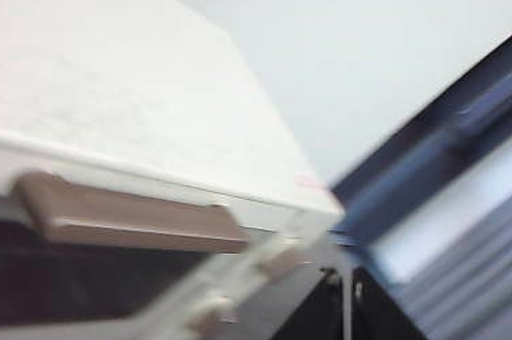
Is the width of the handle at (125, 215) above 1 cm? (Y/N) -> Y
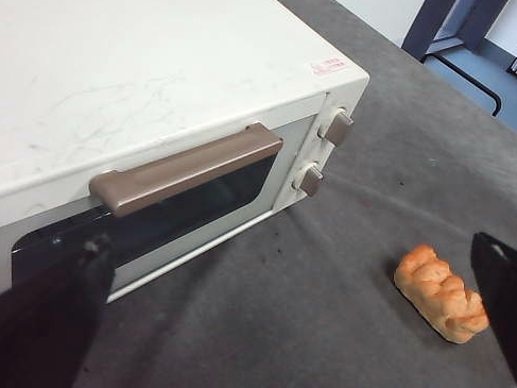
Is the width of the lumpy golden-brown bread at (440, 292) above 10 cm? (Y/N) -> N
